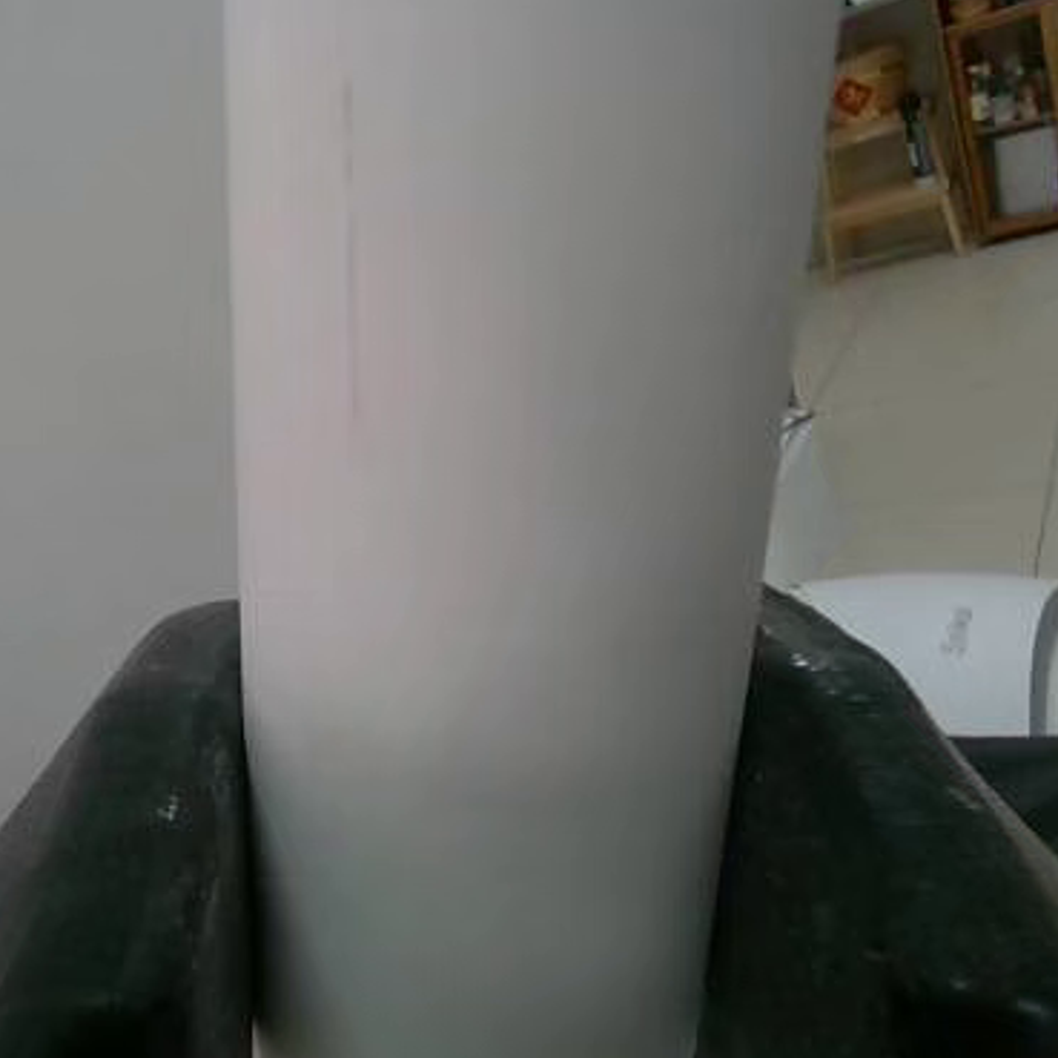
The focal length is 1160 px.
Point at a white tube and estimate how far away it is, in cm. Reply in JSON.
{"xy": [534, 67], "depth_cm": 5.5}
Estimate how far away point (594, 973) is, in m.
0.072
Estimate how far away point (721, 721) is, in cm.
7.0
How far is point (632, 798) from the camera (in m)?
0.068
